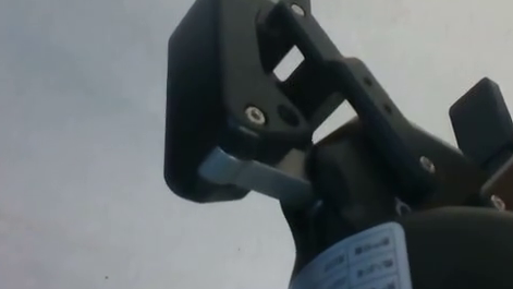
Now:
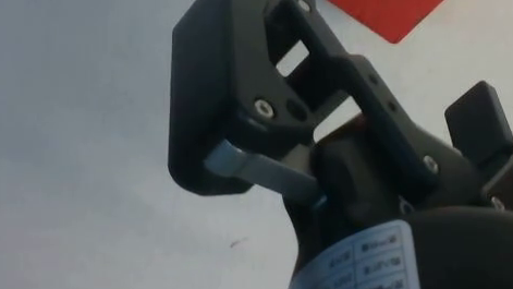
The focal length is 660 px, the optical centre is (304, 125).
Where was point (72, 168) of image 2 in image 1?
[100, 87]
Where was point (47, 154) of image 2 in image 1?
[77, 73]
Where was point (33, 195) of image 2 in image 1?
[65, 113]
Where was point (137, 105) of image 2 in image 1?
[159, 25]
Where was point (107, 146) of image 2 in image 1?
[132, 65]
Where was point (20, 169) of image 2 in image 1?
[53, 87]
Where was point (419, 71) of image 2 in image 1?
out of view
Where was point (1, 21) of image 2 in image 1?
out of view
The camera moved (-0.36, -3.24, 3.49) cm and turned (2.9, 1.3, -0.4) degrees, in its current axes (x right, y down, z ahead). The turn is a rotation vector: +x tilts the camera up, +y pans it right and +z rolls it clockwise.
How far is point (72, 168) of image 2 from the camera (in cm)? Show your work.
Same point in image 1: (100, 87)
Lens distortion: small
With the camera's turn undone = (100, 87) rotated by (-2.9, -1.3, 0.4) degrees = (84, 119)
Parallax in y = 119 - 168 = -49 px
Pixels from centre = 119 - 125 = -6 px
Depth = (focal length * move down - pixels from centre * move ahead) / parallax = (660 * (-3.24) - (-6) * 3.49) / (-49) = (-2138.4 - (-20.94)) / (-49) = -2117.46 / (-49) = 43.2 cm
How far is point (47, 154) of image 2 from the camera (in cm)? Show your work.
Same point in image 1: (77, 73)
Lens distortion: small
With the camera's turn undone = (77, 73) rotated by (-2.9, -1.3, 0.4) degrees = (61, 105)
Parallax in y = 105 - 154 = -49 px
Pixels from centre = 105 - 125 = -20 px
Depth = (focal length * move down - pixels from centre * move ahead) / parallax = (660 * (-3.24) - (-20) * 3.49) / (-49) = (-2138.4 - (-69.8)) / (-49) = -2068.6 / (-49) = 42.2 cm
